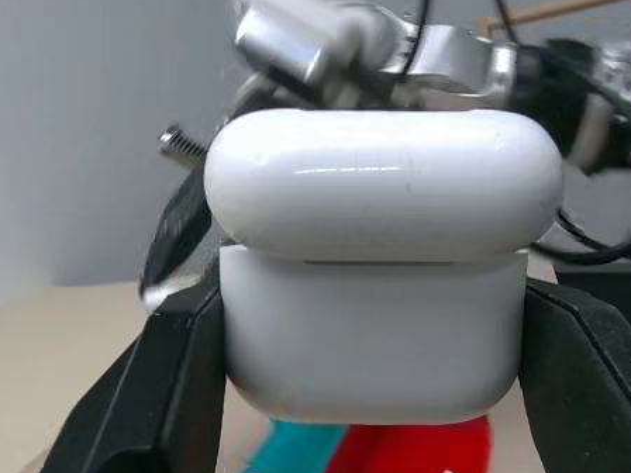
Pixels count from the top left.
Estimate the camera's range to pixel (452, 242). ~7.6 centimeters
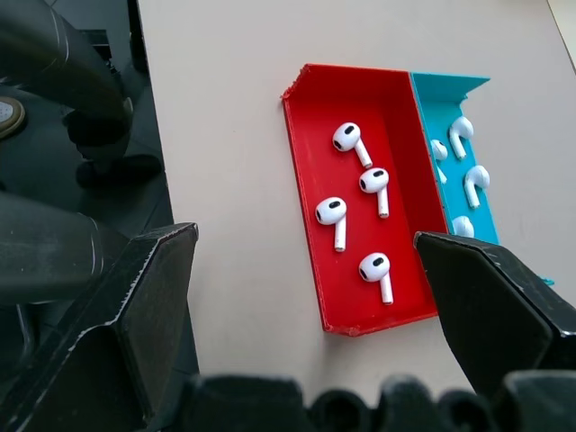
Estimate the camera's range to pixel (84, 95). ~45.7 centimeters
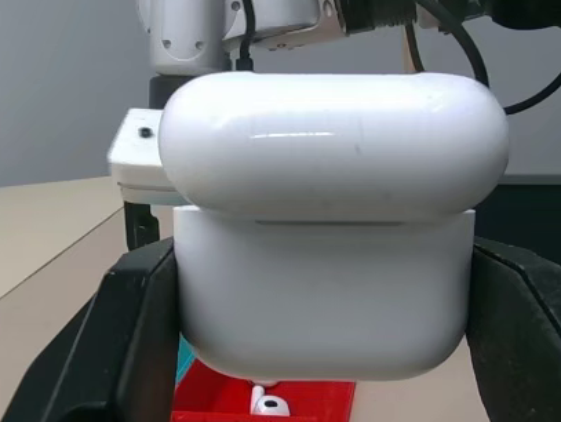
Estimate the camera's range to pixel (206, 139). ~7.2 centimeters
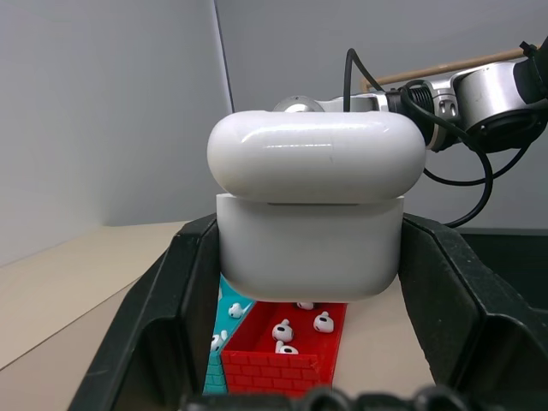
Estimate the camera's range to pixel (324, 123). ~7.3 centimeters
